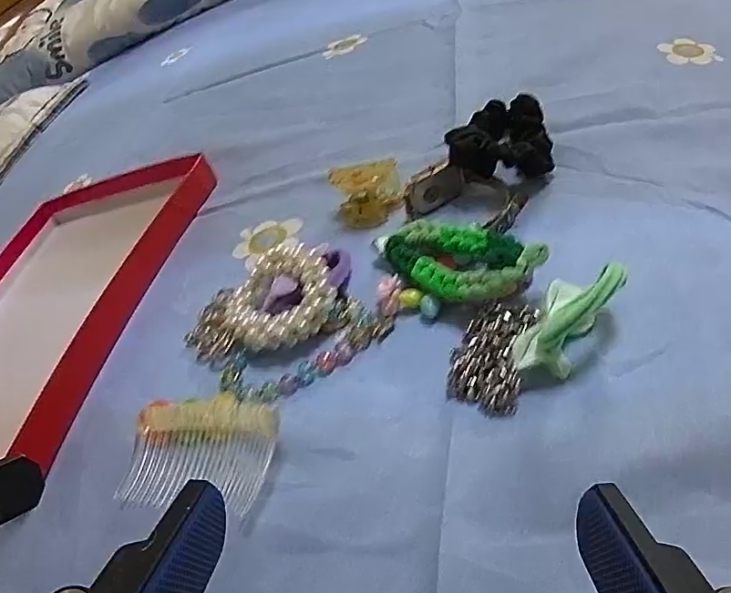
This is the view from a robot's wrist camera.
is the spot at pixel (329, 120) behind the spot at pixel (235, 444) depth-wise
Return JSON. -> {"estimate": true}
is the spot at pixel (718, 382) behind the spot at pixel (87, 547) depth-wise
Return JSON. -> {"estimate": false}
is the spot at pixel (400, 148) behind the spot at pixel (355, 405) depth-wise
Return JSON. -> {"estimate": true}
distance from camera to the spot at pixel (619, 103) (centimeters)? Return JSON. -> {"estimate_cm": 32.5}
The spot at pixel (400, 148) is how far from the spot at pixel (718, 382) (centimeters)? Return JSON. -> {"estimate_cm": 25.3}
